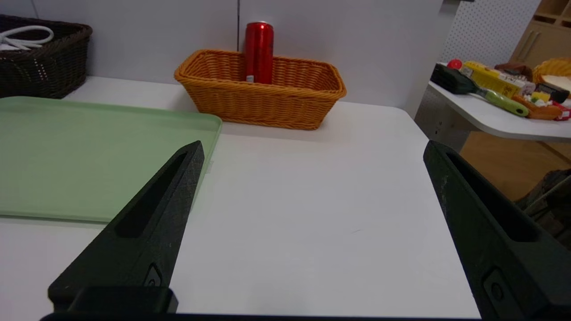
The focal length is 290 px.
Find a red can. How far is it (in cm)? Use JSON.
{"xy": [258, 43], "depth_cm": 55.0}
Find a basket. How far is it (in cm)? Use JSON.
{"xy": [290, 104], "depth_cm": 49.3}
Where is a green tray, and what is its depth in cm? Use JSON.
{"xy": [84, 150], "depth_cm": 41.2}
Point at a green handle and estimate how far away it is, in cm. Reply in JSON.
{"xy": [496, 98], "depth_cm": 78.8}
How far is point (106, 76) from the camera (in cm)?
65.3
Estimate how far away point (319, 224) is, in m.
0.348
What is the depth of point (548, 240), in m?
0.072
